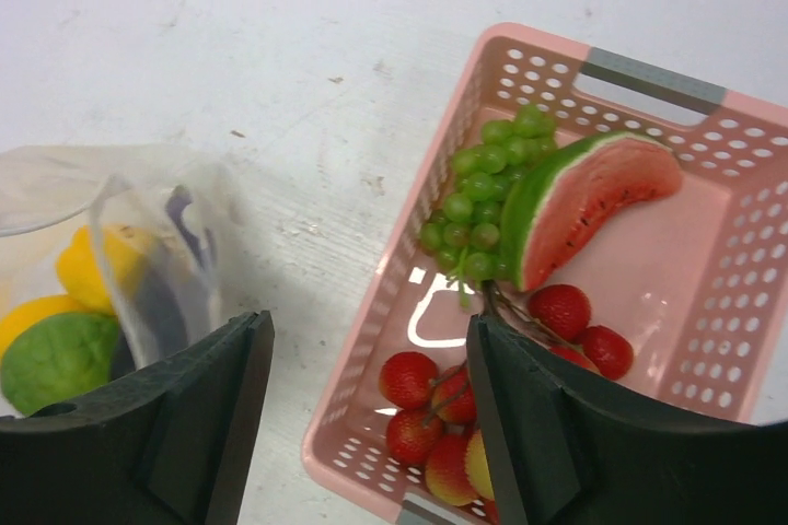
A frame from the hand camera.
Prompt: How is the green leafy ball positioned relative to the gripper's fingertips? Answer with x, y, z in millimeters, where the camera axes are x forward, y left, z up.
Response: (103, 169, -33)

